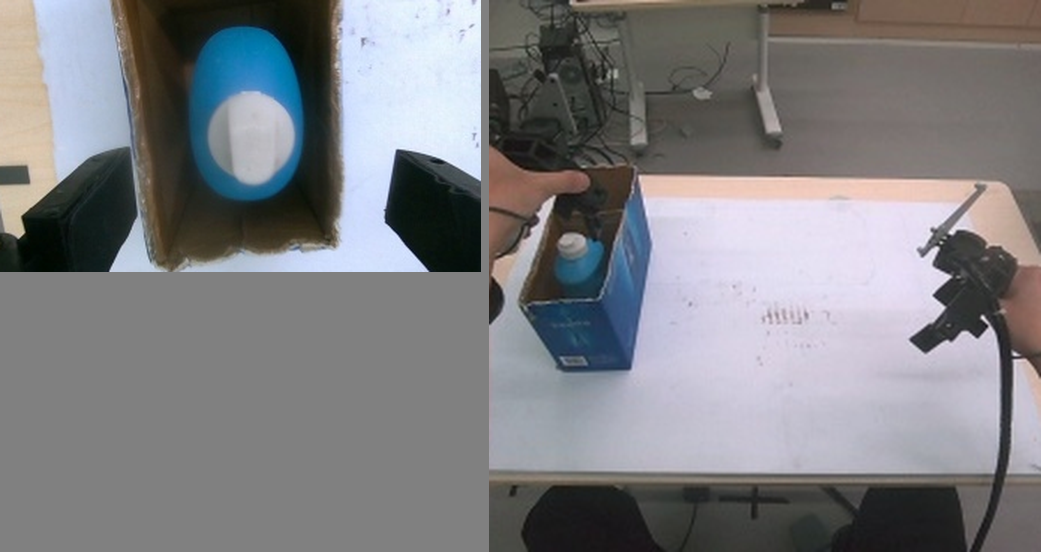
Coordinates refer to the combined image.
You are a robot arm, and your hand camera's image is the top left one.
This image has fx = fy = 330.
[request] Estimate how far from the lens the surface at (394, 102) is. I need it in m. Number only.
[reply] 0.316
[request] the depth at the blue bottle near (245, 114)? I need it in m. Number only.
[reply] 0.118
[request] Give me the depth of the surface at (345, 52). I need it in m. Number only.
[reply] 0.308
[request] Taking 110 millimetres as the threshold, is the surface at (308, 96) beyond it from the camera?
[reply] Yep.
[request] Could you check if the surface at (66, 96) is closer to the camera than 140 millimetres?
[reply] Nope.
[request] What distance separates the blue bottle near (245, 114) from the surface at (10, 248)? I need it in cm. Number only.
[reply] 8.0
